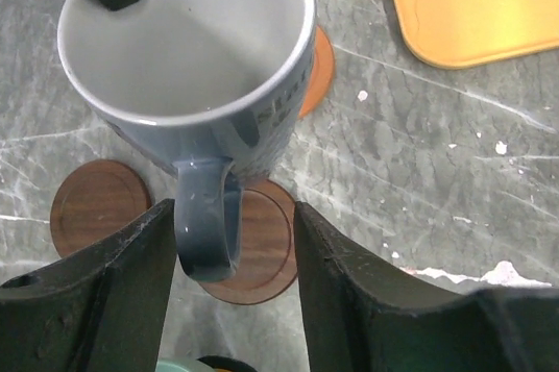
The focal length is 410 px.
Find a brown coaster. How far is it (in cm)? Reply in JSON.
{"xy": [103, 195], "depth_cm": 32.3}
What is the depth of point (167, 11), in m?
0.137
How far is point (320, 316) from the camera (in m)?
0.102
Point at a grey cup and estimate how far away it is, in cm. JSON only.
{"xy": [196, 72], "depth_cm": 15.4}
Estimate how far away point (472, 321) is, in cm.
3.8
